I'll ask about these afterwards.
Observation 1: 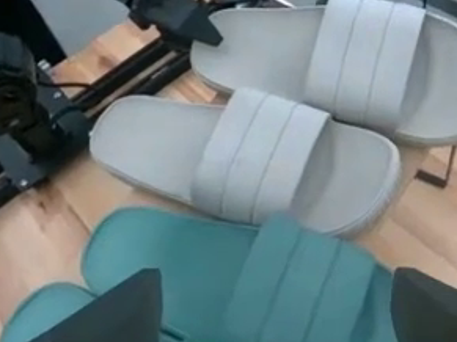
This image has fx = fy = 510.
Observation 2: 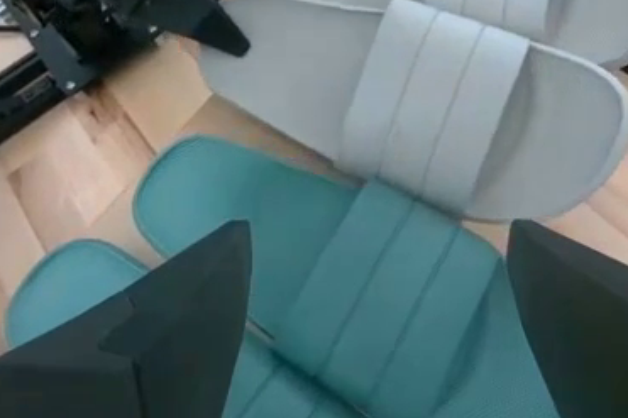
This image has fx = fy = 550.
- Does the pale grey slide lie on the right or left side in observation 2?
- Right.
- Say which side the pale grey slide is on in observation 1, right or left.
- Right.
